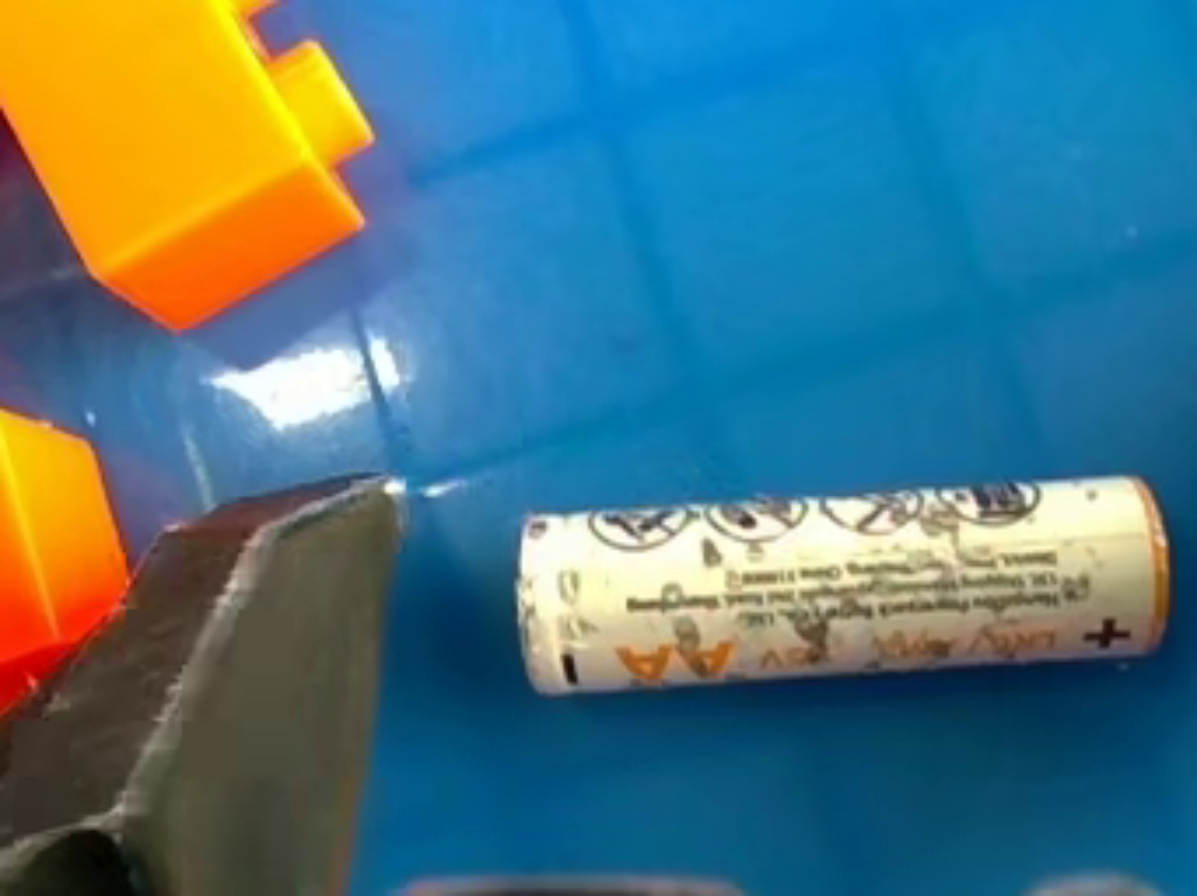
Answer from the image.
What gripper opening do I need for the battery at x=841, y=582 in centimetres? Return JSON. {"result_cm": 1.4}
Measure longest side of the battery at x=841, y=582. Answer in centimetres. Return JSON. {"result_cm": 4.9}
